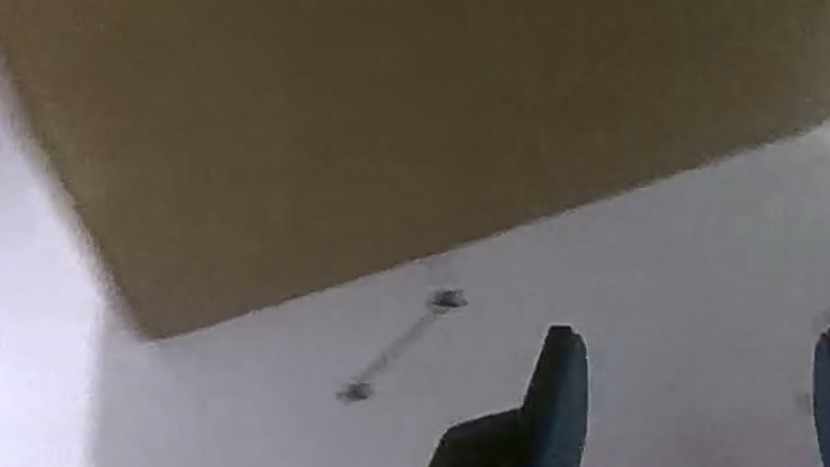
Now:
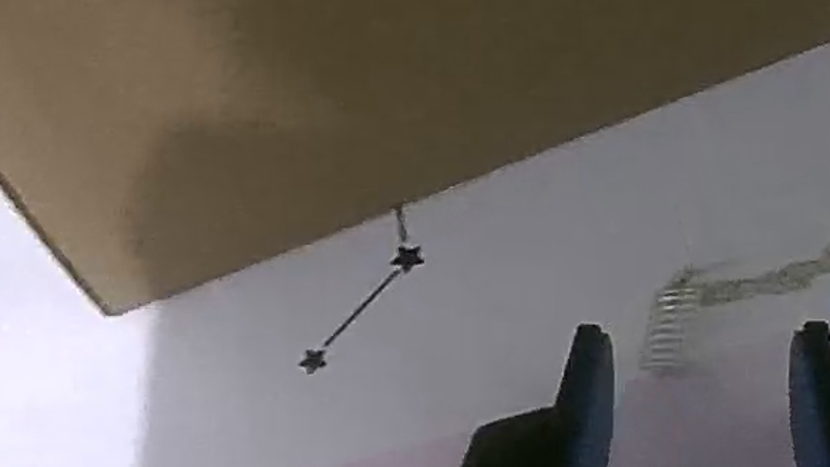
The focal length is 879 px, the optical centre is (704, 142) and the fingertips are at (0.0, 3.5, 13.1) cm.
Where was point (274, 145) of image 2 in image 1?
[321, 185]
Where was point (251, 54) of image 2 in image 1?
[306, 95]
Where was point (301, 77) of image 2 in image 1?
[350, 121]
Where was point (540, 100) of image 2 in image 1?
[575, 160]
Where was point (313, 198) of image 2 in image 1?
[356, 238]
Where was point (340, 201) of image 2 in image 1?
[382, 242]
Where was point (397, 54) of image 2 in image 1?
[455, 111]
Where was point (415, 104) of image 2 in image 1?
[464, 157]
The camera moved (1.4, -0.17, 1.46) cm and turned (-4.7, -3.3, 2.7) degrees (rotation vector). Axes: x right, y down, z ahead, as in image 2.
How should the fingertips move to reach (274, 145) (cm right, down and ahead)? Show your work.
Match in image 1: (321, 185)
Lens distortion: too large to triangulate
Estimated depth ≈ 12.7 cm
Right of the camera ≈ -6.8 cm
Down from the camera ≈ 0.1 cm
From the fingertips = (right, down, depth) − fingertips = (-6.8, 0.1, 12.7) − (0.0, 3.5, 13.1) = (-6.8, -3.4, -0.4) cm
Between the fingers? no
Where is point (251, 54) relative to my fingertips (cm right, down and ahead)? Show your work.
Match in image 1: (306, 95)
Lens distortion: too large to triangulate
Estimated depth ≈ 11.4 cm
Right of the camera ≈ -6.5 cm
Down from the camera ≈ -1.3 cm
From the fingertips = (right, down, depth) − fingertips = (-6.5, -1.3, 11.4) − (0.0, 3.5, 13.1) = (-6.5, -4.8, -1.7) cm
Between the fingers? no
